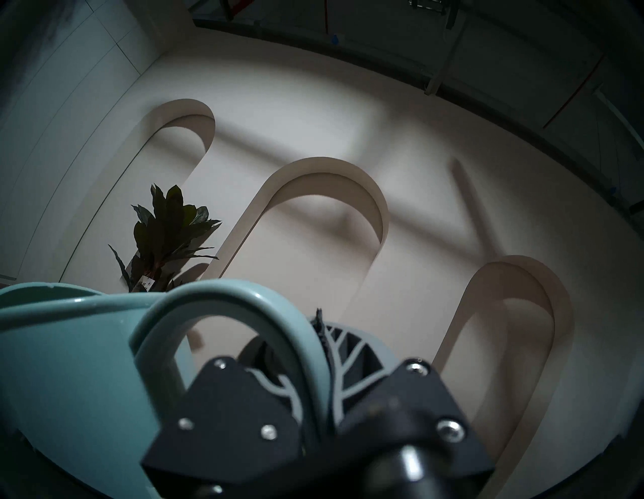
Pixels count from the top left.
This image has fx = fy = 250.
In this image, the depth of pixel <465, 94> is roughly 1.55 m.
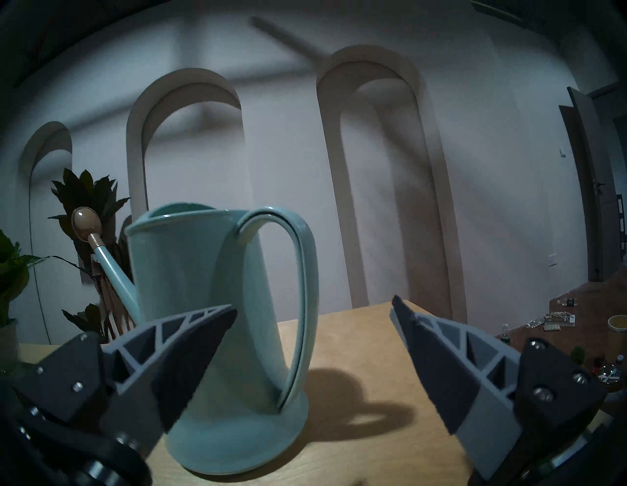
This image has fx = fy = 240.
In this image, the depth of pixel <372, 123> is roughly 1.68 m.
